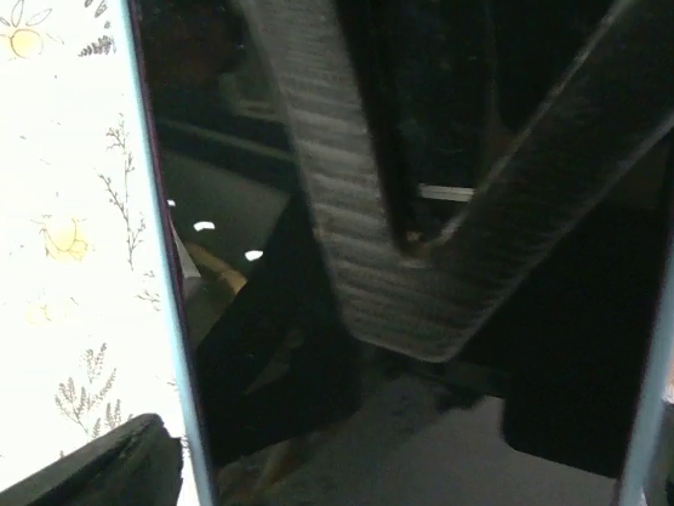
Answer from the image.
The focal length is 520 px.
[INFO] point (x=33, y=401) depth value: 8 inches
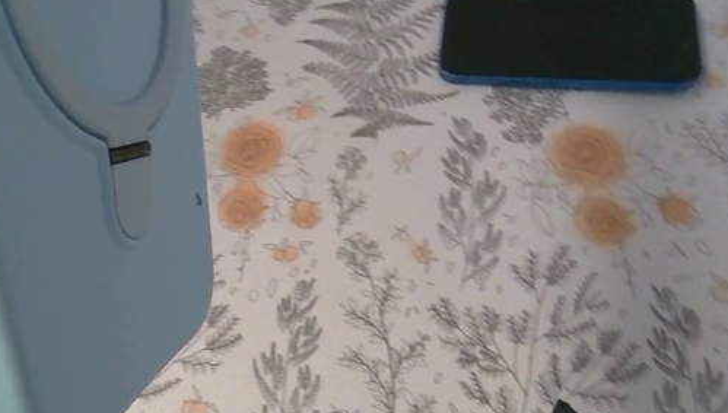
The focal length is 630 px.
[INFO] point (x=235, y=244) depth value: 14 inches
